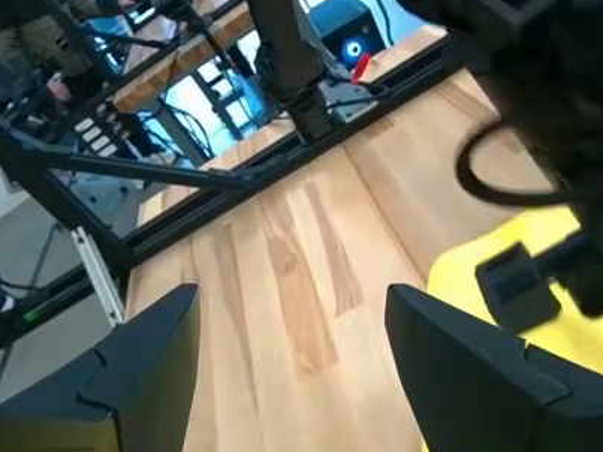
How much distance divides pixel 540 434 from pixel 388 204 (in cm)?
50.0

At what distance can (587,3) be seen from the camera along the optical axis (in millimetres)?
177

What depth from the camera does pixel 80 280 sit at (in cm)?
77.1

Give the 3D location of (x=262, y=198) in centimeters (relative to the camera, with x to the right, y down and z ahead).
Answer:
(-5.7, -4.0, 69.4)

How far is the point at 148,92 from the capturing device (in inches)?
63.05

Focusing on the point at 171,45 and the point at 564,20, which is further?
the point at 171,45

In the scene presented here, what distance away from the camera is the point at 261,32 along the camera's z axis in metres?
0.533

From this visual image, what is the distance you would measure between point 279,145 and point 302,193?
0.389 feet

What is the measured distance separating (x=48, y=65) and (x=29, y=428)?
81.81 inches

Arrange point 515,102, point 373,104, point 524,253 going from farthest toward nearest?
point 373,104 > point 524,253 > point 515,102

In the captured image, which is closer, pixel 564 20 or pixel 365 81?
pixel 564 20

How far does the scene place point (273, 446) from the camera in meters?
0.413

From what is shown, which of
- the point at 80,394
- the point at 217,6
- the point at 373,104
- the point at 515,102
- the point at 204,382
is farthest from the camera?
the point at 217,6

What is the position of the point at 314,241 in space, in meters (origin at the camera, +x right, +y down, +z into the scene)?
(0.014, 0.018, 0.571)

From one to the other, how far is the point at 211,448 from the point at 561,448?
1.430ft

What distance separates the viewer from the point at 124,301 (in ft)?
2.255

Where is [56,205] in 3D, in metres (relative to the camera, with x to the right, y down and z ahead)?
(-0.345, -0.028, 0.656)

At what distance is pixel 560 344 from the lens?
0.359 m

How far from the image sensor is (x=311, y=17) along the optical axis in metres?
2.126

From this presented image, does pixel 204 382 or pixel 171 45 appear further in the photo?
pixel 171 45

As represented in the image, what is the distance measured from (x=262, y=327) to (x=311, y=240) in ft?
0.397

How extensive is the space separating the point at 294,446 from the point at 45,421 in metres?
0.398

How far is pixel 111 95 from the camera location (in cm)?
165.9
